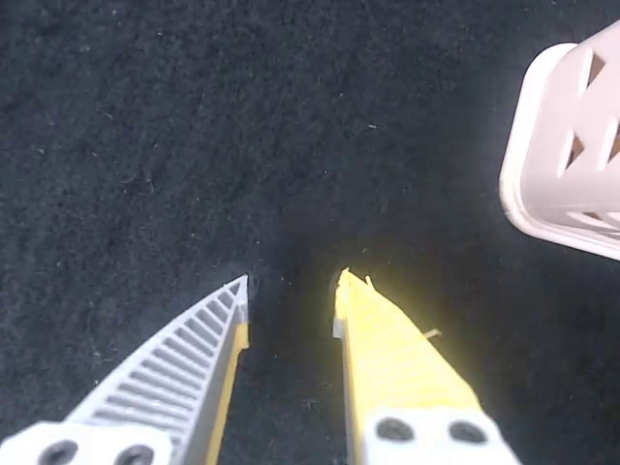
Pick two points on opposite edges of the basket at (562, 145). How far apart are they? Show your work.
True span ≈ 7.3 cm
Edges: (559, 44), (559, 243)
Span in the image = 243 - 44 = 199 px
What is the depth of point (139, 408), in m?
0.08
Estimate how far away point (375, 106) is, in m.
0.15
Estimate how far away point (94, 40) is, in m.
0.14
